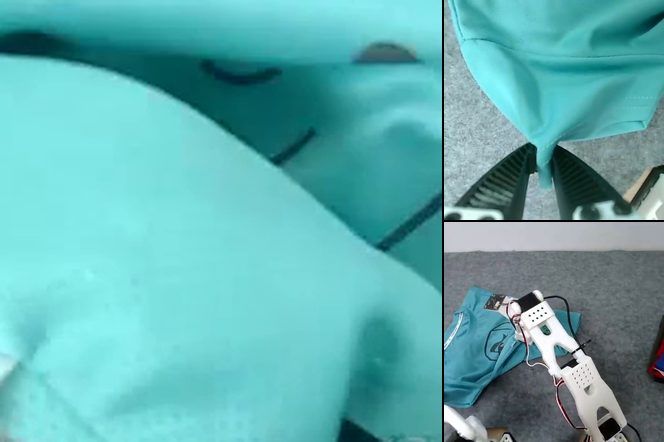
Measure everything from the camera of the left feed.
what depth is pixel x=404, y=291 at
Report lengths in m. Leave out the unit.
0.122
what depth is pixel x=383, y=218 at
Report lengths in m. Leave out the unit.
0.132
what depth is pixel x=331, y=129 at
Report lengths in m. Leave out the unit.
0.129
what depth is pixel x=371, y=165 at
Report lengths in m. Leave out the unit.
0.129
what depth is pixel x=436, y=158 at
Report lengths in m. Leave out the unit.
0.129
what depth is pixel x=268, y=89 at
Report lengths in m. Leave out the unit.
0.131
